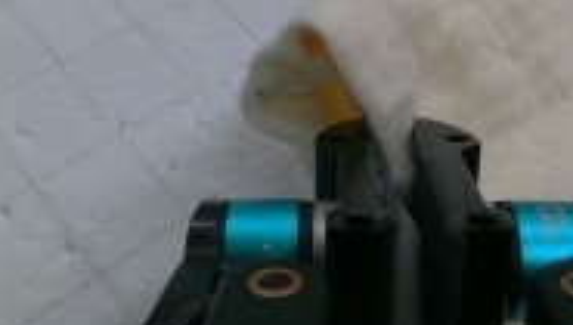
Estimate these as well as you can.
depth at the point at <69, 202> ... 0.131 m
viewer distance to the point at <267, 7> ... 0.164 m
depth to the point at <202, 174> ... 0.137 m
